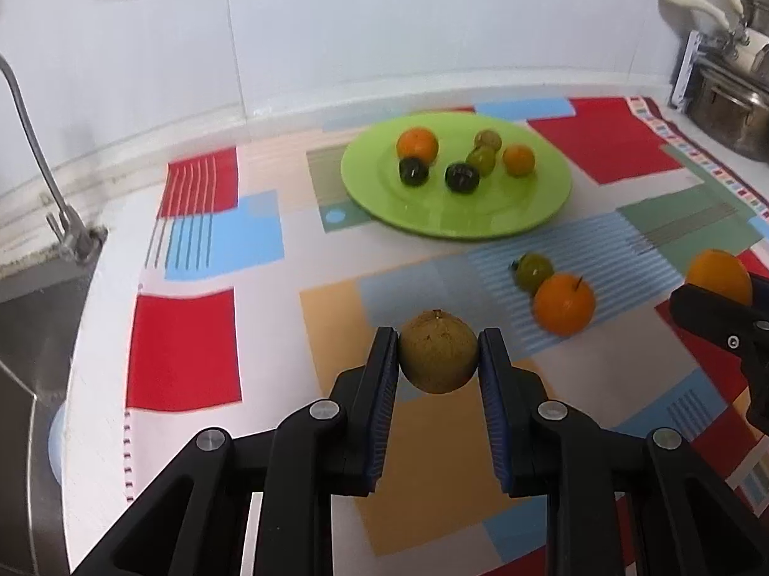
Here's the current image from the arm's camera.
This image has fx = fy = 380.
Is the tan round fruit near [436, 340] more than 10 millimeters wide, edge to edge? (yes/no) yes
Give the depth of the tan round fruit near [436, 340] relative to the camera. 110 millimeters
Say which is more distant from the camera: the green plate or the green fruit near [533, 267]. the green plate
